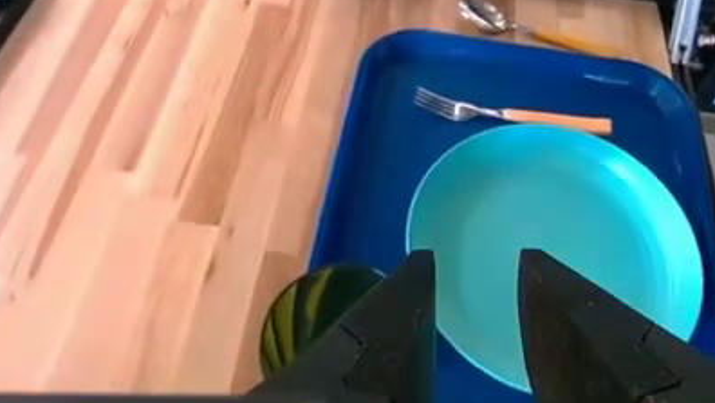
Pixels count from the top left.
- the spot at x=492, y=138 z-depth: 21in
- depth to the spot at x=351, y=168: 22in
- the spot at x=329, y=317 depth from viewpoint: 13in
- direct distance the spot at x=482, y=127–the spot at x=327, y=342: 22in
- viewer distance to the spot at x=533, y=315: 4in
